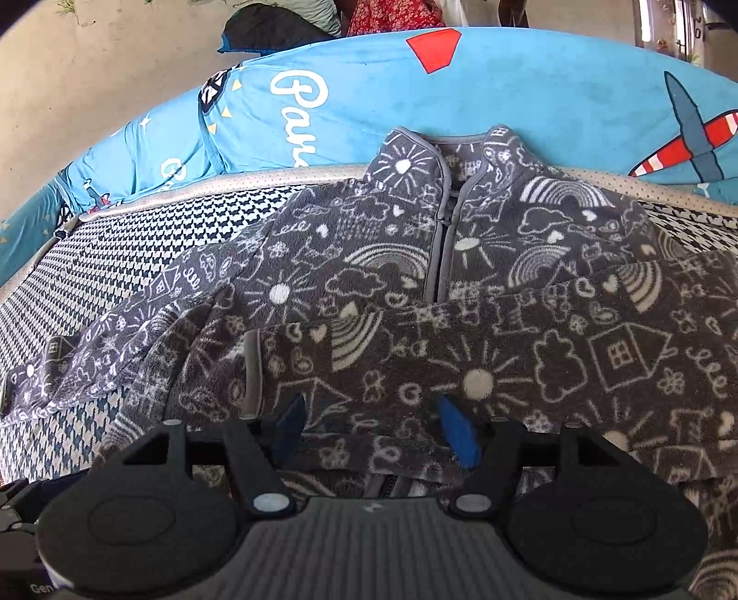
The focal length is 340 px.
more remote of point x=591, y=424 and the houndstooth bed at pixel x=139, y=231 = The houndstooth bed at pixel x=139, y=231
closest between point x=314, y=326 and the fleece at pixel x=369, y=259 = Point x=314, y=326
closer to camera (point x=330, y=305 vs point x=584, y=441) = Point x=584, y=441
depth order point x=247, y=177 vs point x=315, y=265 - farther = Point x=247, y=177
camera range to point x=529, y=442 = 80 mm
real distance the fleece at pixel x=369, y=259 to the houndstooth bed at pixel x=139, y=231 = 434 mm
